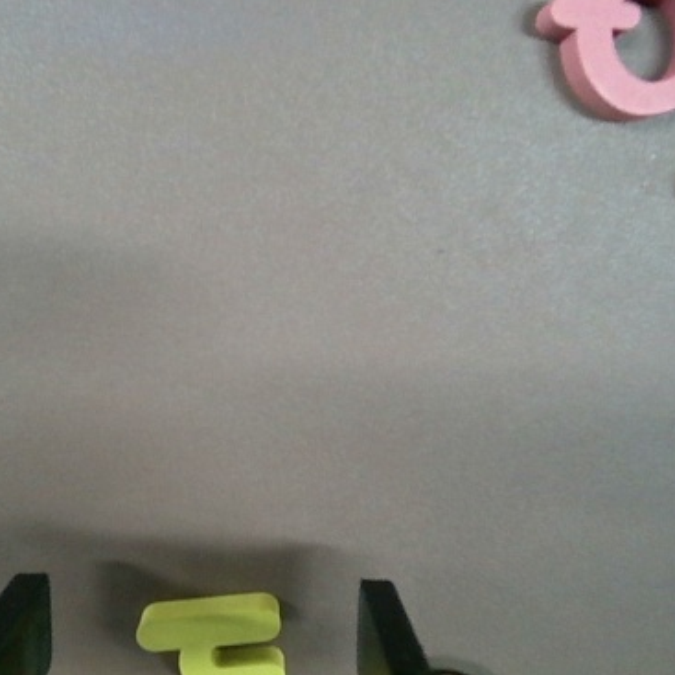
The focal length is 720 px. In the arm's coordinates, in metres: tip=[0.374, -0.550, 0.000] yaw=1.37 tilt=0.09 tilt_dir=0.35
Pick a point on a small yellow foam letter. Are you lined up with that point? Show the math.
Small yellow foam letter: at (216, 644)
Where the gripper would land: (203, 628)
Offset right in the image ≈ 0.003 m
Offset up in the image ≈ -0.005 m
Image right, in the arm's axes = (cos(yaw), sin(yaw)) = (cos(1.37), sin(1.37)) = (0.199, 0.980)
Image up, in the arm's axes = (-sin(yaw), cos(yaw)) = (-0.980, 0.199)
Move = offset right · image right + offset up · image up = 0.003 · (0.199, 0.980) + (-0.005) · (-0.980, 0.199) = (0.005, 0.002) m
New position = tip + move = (0.374, -0.550) + (0.005, 0.002) = (0.379, -0.548) m
Length of the move = √(0.005² + 0.002²) = 0.005 m
Lined up (within 0.02 m)? 0.005 < 0.02, so yes
